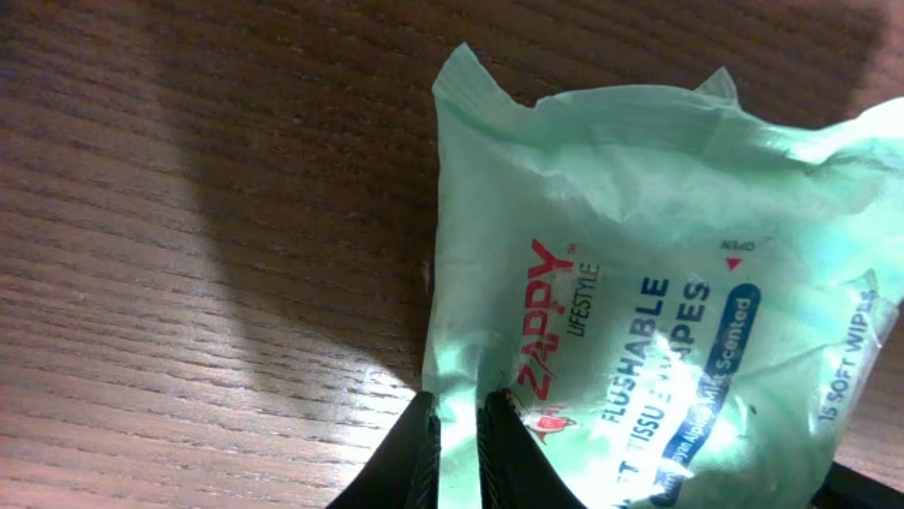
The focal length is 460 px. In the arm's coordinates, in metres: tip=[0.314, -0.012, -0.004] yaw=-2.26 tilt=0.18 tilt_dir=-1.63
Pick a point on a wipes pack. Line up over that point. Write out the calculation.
Wipes pack: pixel (670, 238)
Where the gripper would land: (450, 417)
Gap right in the image: about 0.039 m
Gap up in the image: about 0.040 m
Image right, in the arm's axes = (cos(yaw), sin(yaw)) = (cos(-2.26), sin(-2.26)) = (-0.636, -0.772)
Image up, in the arm's axes = (-sin(yaw), cos(yaw)) = (0.772, -0.636)
Move = gap right * image right + gap up * image up = 0.039 * (-0.636, -0.772) + 0.040 * (0.772, -0.636) = (0.006, -0.056) m
Goal = tip + move = (0.314, -0.012) + (0.006, -0.056) = (0.320, -0.068) m
Length of the move = sqrt(0.006^2 + (-0.056)^2) = 0.056 m
Lined up already (within 0.02 m)? 0.056 >= 0.02, so no
